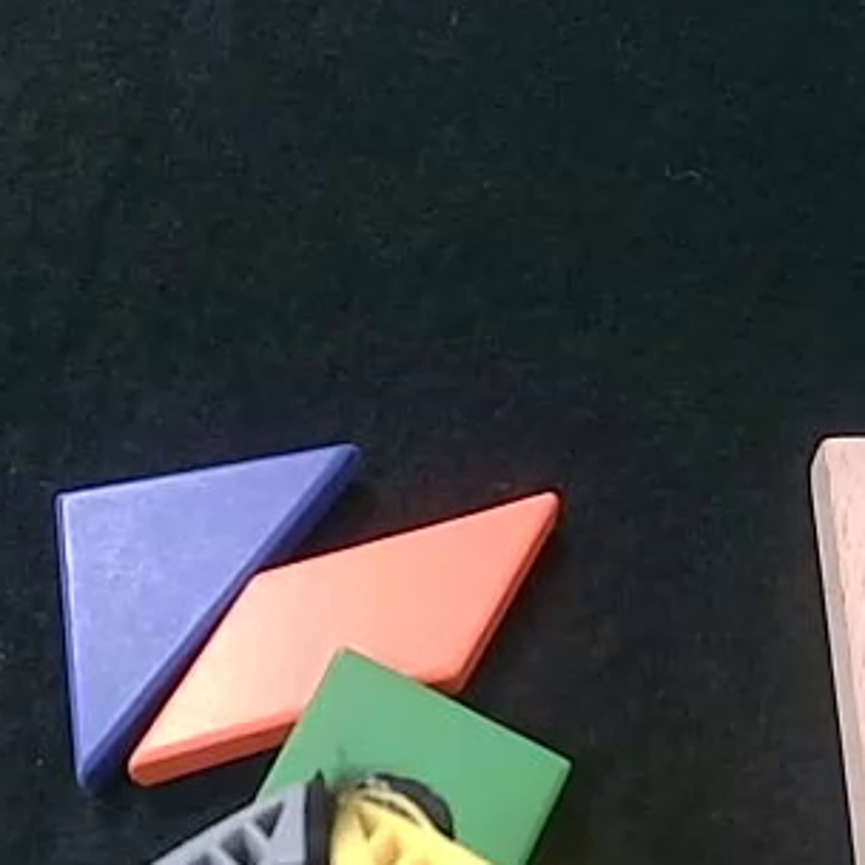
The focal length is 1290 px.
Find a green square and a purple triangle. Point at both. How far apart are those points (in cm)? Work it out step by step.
Green square: at (428, 758), depth ≈ 16.9 cm
Purple triangle: at (169, 579), depth ≈ 18.7 cm
Offset across the image ≈ 4.4 cm
Depth offset = 18.7 - 16.9 = 1.8 cm
Total distance = √(offset across the image² + depth offset²) = √(4.4² + 1.8²) = 4.8 cm
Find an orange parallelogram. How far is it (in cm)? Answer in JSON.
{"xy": [348, 633], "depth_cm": 18.3}
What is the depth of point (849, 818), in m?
0.18
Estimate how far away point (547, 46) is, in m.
0.25
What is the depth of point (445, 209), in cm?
22.8
